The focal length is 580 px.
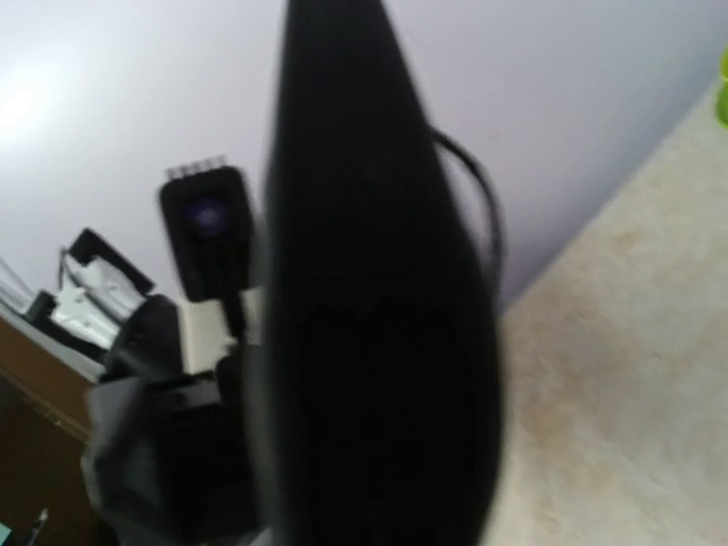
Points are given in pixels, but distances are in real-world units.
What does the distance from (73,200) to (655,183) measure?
69.8 cm

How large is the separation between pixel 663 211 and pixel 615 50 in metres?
0.210

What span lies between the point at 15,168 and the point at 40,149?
50 millimetres

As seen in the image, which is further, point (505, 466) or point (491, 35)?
point (491, 35)

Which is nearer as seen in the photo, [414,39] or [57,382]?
[414,39]

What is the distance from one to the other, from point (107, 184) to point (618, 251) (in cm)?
60.4

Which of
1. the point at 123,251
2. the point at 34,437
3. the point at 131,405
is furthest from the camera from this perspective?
the point at 34,437

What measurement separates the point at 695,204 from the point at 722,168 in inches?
1.69

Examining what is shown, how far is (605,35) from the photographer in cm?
60.1

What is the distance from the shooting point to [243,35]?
611 mm

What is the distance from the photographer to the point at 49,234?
28.70 inches

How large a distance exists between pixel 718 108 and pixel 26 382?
1702 millimetres

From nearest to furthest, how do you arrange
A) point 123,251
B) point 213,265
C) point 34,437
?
1. point 213,265
2. point 123,251
3. point 34,437

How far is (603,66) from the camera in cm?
61.5

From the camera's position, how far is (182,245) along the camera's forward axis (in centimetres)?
22.5

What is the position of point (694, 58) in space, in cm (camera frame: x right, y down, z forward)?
(39.4, -25.2, 60.1)

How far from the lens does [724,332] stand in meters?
0.371

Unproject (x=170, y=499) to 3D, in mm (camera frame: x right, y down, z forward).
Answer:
(-67, 80, 192)

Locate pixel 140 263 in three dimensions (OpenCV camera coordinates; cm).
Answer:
(-29.1, -1.3, 74.6)

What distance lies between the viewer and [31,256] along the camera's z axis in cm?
74.5

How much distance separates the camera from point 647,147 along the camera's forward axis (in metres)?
0.646

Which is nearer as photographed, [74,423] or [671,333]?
[671,333]

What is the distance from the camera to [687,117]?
23.10 inches
